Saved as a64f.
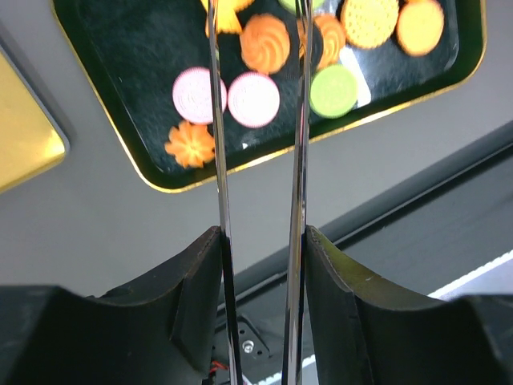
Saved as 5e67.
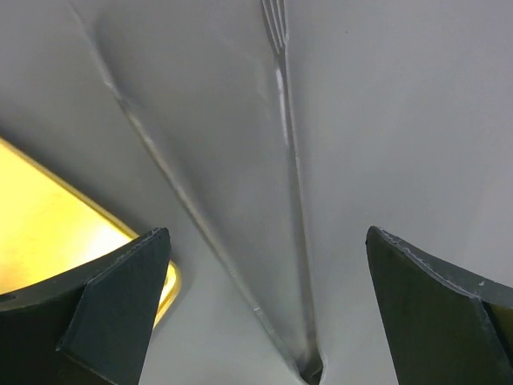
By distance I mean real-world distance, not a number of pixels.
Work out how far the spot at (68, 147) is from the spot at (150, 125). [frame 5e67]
5.3 cm

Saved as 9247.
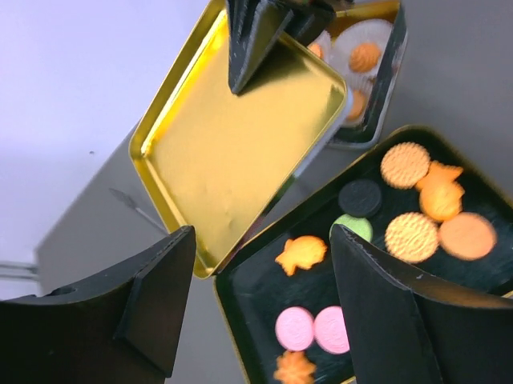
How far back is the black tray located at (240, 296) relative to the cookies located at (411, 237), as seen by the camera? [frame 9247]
9.4 cm

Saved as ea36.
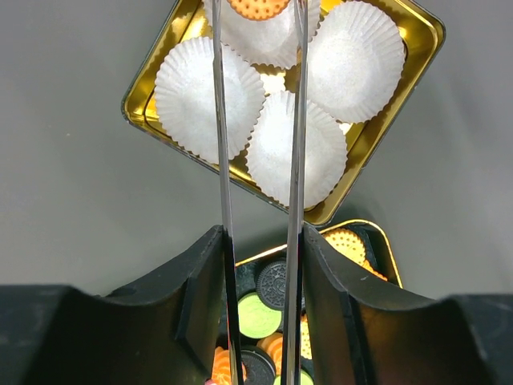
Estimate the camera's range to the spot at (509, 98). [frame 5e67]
27.0 cm

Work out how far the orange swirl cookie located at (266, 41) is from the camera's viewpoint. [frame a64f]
23.9 cm

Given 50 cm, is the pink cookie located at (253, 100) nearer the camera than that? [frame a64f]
yes

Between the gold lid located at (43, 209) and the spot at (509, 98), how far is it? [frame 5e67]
35.5 cm

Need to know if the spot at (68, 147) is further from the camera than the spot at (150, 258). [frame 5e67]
yes

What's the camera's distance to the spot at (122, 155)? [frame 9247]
65.5 cm

